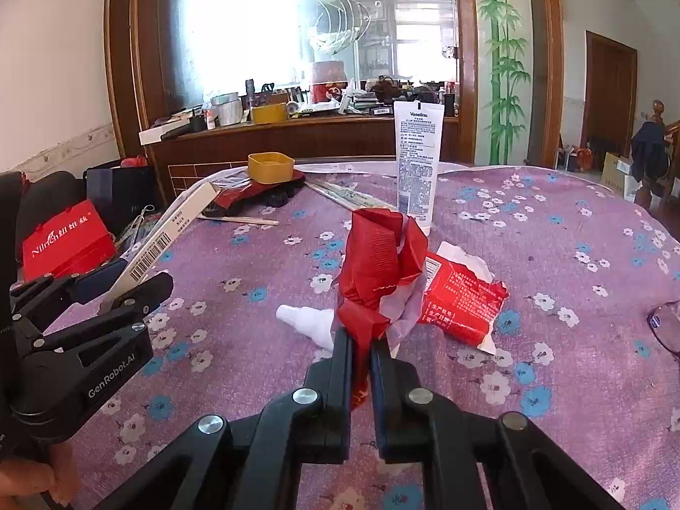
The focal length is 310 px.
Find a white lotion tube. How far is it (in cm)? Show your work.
Pixel: (417, 162)
Endpoints: (396, 166), (438, 170)
Span in the image = √((438 − 396)² + (170 − 166)²) = 42 px
Physical span ≈ 4.8 cm
Depth = focal length × physical span ÷ span in the image = 310 × 4.8 ÷ 42 = 35.4 cm
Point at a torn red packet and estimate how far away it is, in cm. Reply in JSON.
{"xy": [460, 301], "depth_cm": 22.8}
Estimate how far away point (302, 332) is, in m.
0.227
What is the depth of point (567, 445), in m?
0.131
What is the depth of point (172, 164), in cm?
101.6
